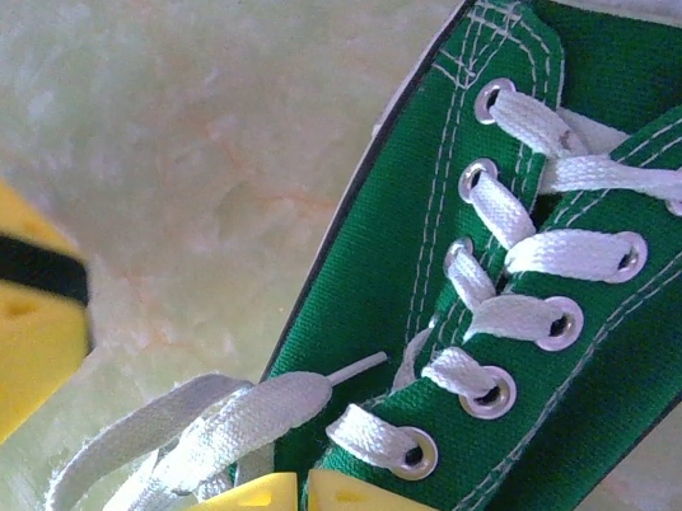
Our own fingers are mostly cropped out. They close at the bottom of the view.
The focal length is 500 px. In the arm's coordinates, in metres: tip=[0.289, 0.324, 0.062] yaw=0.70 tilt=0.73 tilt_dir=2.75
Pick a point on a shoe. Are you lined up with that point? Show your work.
Shoe: pixel (598, 416)
Spot straight below the gripper: (371, 462)
Gap right in the image ≈ 0.052 m
Gap up in the image ≈ 0.014 m
Image right, in the arm's axes = (cos(yaw), sin(yaw)) = (cos(0.70), sin(0.70)) = (0.765, 0.644)
Image up, in the arm's axes = (-sin(yaw), cos(yaw)) = (-0.644, 0.765)
Move = gap right · image right + gap up · image up = 0.052 · (0.765, 0.644) + 0.014 · (-0.644, 0.765) = (0.031, 0.044) m
Target = tip + move = (0.289, 0.324) + (0.031, 0.044) = (0.320, 0.368) m
Length of the move = √(0.031² + 0.044²) = 0.054 m
Lined up (within 0.02 m)? 0.054 ≥ 0.02, so no
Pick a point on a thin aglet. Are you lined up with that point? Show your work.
Thin aglet: pixel (361, 367)
Spot straight below the gripper: (371, 462)
Gap right in the image ≈ 0.006 m, after correcting for the viewing angle (in raw pixels, the point is left of the landing spot)
Gap up in the image ≈ 0.025 m
Image right, in the arm's axes = (cos(yaw), sin(yaw)) = (cos(0.70), sin(0.70)) = (0.765, 0.644)
Image up, in the arm's axes = (-sin(yaw), cos(yaw)) = (-0.644, 0.765)
Move = gap right · image right + gap up · image up = 0.006 · (0.765, 0.644) + 0.025 · (-0.644, 0.765) = (-0.012, 0.023) m
Target = tip + move = (0.289, 0.324) + (-0.012, 0.023) = (0.277, 0.347) m
Length of the move = √((-0.012)² + 0.023²) = 0.026 m
Lined up (within 0.02 m)? 0.026 ≥ 0.02, so no
